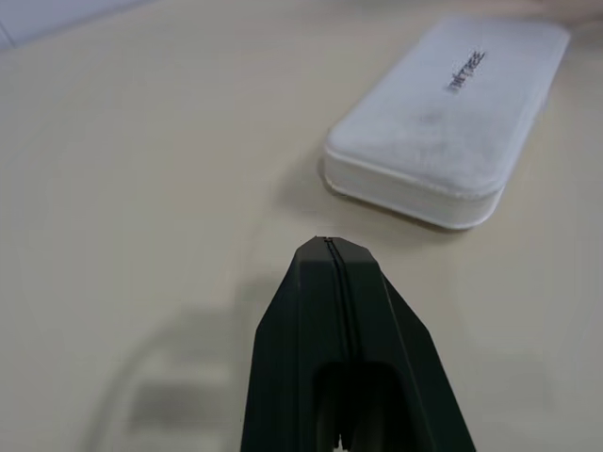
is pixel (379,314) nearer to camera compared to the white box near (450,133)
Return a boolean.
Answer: true
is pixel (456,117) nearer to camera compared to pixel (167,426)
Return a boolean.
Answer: false
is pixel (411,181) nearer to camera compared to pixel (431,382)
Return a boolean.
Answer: false
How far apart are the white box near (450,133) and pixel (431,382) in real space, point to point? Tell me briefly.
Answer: Looks like 14.5 centimeters.
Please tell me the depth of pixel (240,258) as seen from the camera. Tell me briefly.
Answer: The depth is 18.4 centimeters.
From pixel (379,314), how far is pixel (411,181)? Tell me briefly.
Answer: Estimated: 10.9 centimeters.
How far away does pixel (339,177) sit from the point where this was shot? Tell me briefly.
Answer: Somewhere near 18.4 centimeters.
